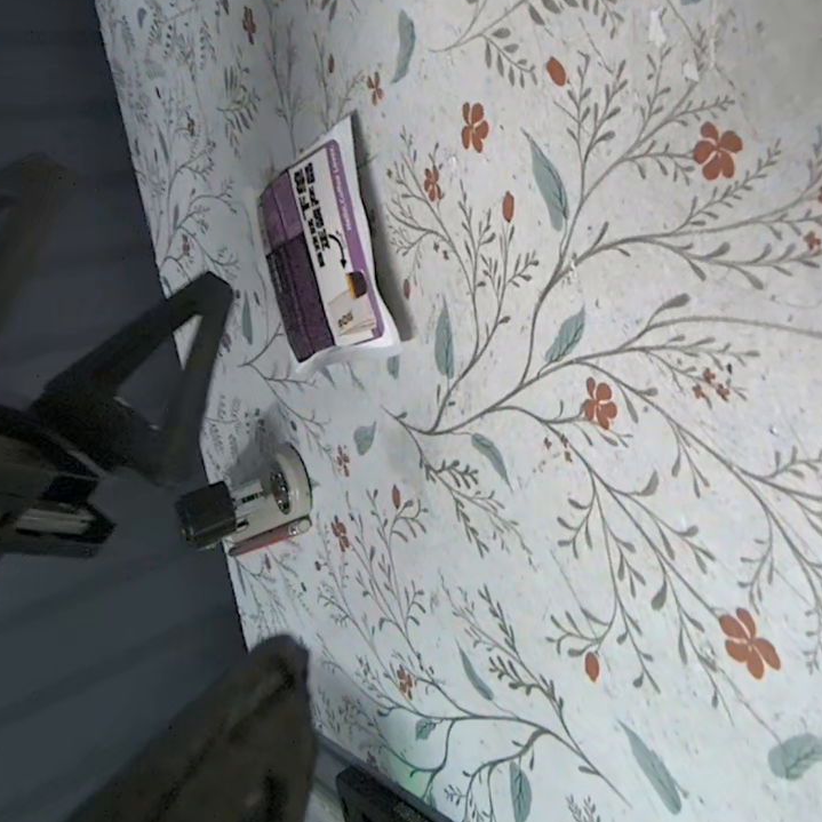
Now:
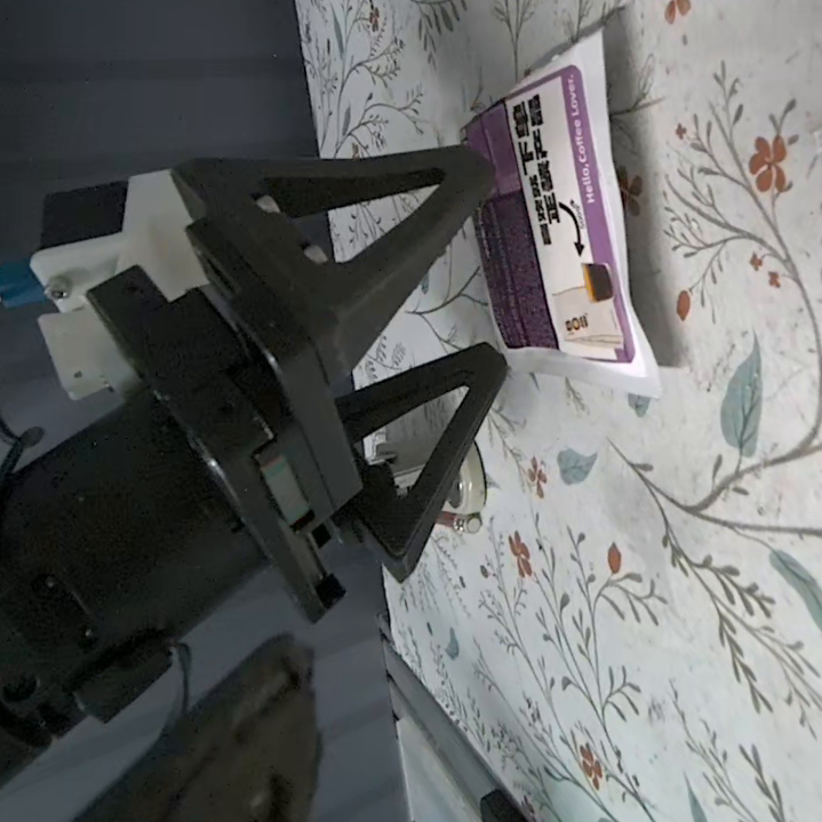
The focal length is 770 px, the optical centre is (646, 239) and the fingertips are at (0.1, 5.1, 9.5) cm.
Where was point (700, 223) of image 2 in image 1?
[407, 231]
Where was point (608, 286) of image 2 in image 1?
[364, 285]
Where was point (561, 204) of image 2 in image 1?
[330, 234]
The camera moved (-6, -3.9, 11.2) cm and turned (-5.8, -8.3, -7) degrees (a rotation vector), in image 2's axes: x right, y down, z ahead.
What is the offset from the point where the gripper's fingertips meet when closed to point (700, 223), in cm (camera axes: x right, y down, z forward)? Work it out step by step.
In image 1: (407, 231)
Lens distortion: small
With the camera's turn undone = (407, 231) rotated by (5.8, 8.3, 7) degrees = (531, 133)
Shift in x = 531 - 700 = -169 px
Pixels from centre = 531 - 646 = -115 px
Depth = (focal length * move right - pixels from centre * move ahead) / shift = (770 * (-6) - (-115) * 11.2) / (-169) = (-4620 - (-1288)) / (-169) = -3332 / (-169) = 19.7 cm
Right of the camera = (x - centre x) * depth / focal length = (700 - 646) * 19.7 / 770 = 1.4 cm
Down from the camera = (y - centre y) * depth / focal length = (223 - 239) * 19.7 / 770 = -0.4 cm
Offset = (right, down, depth) - fingertips = (1.4, -0.4, 19.7) - (0.1, 5.1, 9.5) = (1.3, -5.5, 10.2) cm
Between the fingers? no
